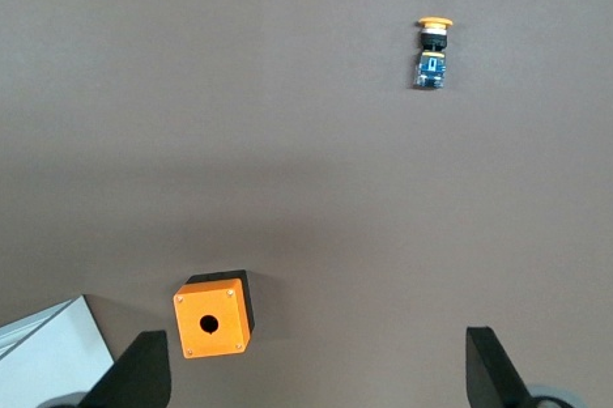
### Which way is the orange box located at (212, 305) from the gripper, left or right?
Left.

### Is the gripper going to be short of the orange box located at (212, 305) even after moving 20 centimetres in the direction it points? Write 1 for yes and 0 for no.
1

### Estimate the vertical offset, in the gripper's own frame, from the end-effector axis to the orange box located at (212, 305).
Down by 15.9 centimetres.

